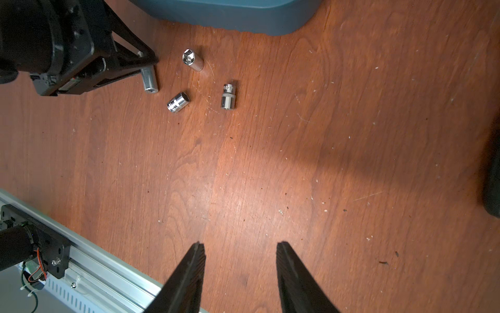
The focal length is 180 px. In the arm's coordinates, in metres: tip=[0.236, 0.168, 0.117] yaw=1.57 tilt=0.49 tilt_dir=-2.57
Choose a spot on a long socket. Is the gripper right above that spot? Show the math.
Long socket: at (149, 79)
Going straight down, the gripper lands at: (271, 197)
Error right in the image ≈ -0.158 m
Error up in the image ≈ 0.132 m
Image right, in the arm's axes = (cos(yaw), sin(yaw)) = (cos(1.57), sin(1.57)) = (0.001, 1.000)
Image up, in the arm's axes = (-sin(yaw), cos(yaw)) = (-1.000, 0.001)
Move = error right · image right + error up · image up = -0.158 · (0.001, 1.000) + 0.132 · (-1.000, 0.001) = (-0.132, -0.158) m
Goal = tip + move = (0.236, 0.168) + (-0.132, -0.158) = (0.104, 0.010) m
Length of the move = √((-0.132)² + (-0.158)²) = 0.206 m
Lined up (within 0.02 m)? 0.206 ≥ 0.02, so no
